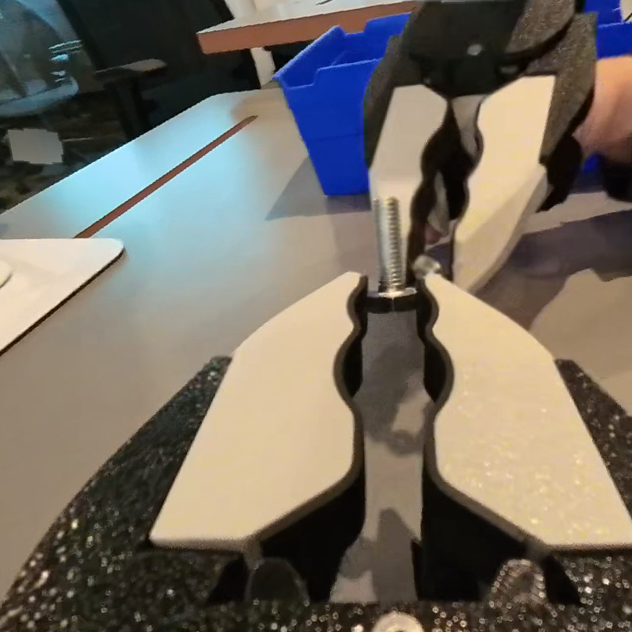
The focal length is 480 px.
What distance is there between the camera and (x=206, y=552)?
66 mm

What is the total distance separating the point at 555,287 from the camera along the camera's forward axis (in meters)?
0.254

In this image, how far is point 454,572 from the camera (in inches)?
6.18

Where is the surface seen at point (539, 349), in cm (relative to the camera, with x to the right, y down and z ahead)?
(4.7, 0.7, 9.2)

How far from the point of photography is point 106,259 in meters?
0.421

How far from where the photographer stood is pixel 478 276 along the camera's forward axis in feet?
0.525

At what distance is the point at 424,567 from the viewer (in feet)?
0.529

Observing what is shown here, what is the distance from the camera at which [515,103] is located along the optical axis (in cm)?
16.9

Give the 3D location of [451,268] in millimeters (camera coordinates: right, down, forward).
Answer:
(50, -17, 165)

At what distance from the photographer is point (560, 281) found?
0.257 metres

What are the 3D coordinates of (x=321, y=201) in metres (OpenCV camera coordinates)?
(0.010, -0.101, 0.422)

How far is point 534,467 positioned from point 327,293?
63mm

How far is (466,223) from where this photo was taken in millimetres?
160
